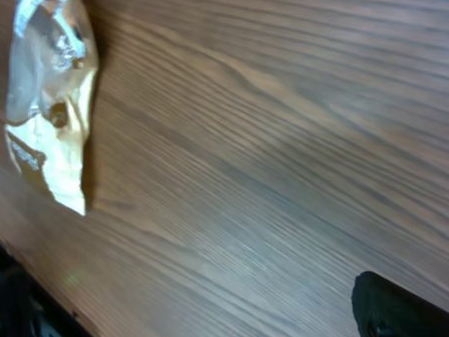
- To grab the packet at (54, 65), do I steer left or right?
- left
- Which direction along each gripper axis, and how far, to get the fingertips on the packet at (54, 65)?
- left: 12.9 cm; up: 3.7 cm; forward: 21.9 cm
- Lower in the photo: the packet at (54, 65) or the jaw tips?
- the jaw tips
